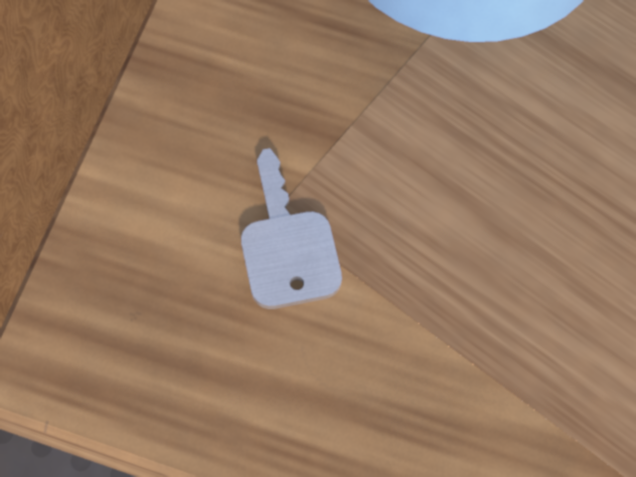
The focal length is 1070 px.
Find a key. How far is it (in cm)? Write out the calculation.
Position in the image: (288, 247)
Endpoints: (243, 234), (324, 217)
Size in pixels = sqrt((324 - 243)^2 + (234 - 217)^2) = 83 px
Physical size: about 2.3 cm
Depth = focal length * physical size / size in pixels = 1070 * 2.3 / 83 = 29.7 cm
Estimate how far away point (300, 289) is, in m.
0.290
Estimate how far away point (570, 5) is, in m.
0.324
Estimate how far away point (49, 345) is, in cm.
28.6
